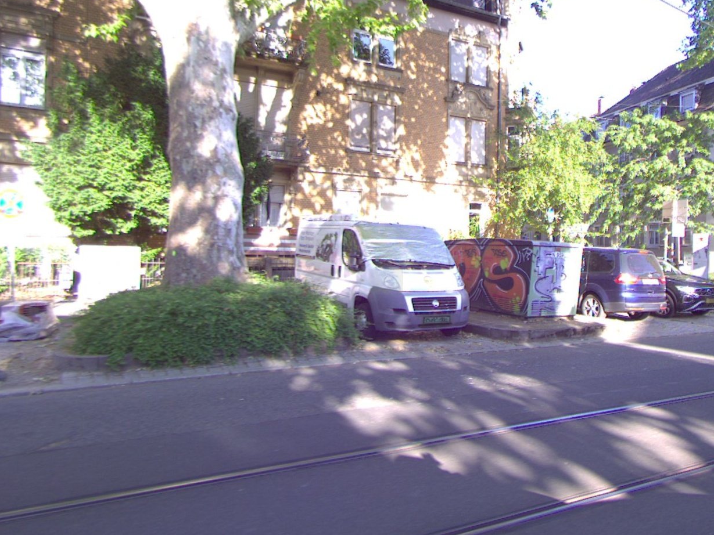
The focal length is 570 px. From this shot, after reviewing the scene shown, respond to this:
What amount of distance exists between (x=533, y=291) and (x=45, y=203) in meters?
13.2

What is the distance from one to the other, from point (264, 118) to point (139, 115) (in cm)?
644

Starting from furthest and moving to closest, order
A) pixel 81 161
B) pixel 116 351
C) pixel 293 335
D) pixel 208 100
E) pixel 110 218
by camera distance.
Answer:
1. pixel 110 218
2. pixel 81 161
3. pixel 208 100
4. pixel 293 335
5. pixel 116 351

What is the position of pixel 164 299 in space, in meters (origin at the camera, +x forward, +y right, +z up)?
(8.19, -2.55, -0.40)

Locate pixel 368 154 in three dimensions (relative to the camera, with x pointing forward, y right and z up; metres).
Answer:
(23.73, 0.52, 4.51)

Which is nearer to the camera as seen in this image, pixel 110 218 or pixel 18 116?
pixel 110 218

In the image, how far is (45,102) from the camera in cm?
1952

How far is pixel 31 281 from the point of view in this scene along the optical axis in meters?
16.7

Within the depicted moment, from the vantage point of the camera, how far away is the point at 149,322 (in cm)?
814

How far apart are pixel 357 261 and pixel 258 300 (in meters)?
2.28

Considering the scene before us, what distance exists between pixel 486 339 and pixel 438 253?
1.92 m

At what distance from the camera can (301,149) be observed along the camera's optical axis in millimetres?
22538

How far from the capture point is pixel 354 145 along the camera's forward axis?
2347 cm

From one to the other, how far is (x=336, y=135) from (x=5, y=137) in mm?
10715

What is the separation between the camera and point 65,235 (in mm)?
16982

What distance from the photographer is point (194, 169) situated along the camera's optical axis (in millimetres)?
9795

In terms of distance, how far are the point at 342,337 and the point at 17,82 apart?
52.2 ft

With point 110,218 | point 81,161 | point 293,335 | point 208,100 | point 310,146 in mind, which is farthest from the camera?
point 310,146

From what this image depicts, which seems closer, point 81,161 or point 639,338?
point 639,338

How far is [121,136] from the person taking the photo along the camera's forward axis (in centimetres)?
1602

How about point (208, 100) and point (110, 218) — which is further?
point (110, 218)

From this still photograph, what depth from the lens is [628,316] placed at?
13.3 m

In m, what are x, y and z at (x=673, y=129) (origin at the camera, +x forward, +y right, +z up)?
(28.32, 16.82, 7.06)
